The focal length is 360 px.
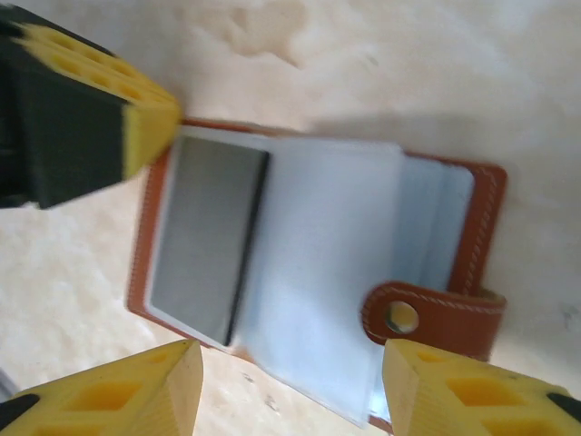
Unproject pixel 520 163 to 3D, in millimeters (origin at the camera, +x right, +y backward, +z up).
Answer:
(76, -117, 19)

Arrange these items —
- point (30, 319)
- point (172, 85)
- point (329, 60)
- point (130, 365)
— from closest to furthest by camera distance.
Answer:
1. point (130, 365)
2. point (329, 60)
3. point (172, 85)
4. point (30, 319)

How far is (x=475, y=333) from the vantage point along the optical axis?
0.106m

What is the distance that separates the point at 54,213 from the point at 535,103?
263 millimetres

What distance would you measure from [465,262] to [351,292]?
39mm

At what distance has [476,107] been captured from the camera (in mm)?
121

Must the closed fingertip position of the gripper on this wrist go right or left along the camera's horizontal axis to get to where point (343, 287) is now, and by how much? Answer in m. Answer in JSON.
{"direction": "right", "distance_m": 0.018}

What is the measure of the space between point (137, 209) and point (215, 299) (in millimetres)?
76

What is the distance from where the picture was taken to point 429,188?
0.120 metres

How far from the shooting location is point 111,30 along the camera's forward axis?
0.650 feet

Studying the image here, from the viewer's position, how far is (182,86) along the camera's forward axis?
178mm

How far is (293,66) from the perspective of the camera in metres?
0.151

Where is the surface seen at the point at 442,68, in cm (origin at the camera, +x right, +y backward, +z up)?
(5.4, -12.5, 5.4)

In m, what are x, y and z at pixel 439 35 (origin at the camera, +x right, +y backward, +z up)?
(0.053, -0.125, 0.066)

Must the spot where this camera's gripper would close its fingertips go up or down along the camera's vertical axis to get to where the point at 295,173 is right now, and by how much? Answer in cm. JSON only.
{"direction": "up", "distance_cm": 5.4}

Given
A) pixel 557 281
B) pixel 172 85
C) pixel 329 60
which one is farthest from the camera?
pixel 172 85

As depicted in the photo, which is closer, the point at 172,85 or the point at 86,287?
the point at 172,85

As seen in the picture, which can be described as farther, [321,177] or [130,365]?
[321,177]

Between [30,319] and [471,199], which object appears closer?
[471,199]

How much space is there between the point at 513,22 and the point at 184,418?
15.1 centimetres

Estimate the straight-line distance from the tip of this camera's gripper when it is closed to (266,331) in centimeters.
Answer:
5.4

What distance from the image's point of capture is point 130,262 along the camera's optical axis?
0.201m

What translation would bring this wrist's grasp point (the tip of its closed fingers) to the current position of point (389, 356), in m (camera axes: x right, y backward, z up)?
(0.024, 0.006, 0.002)

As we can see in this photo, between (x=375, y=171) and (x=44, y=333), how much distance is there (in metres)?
0.252

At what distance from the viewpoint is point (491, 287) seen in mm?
122

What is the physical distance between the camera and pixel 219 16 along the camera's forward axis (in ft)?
0.543
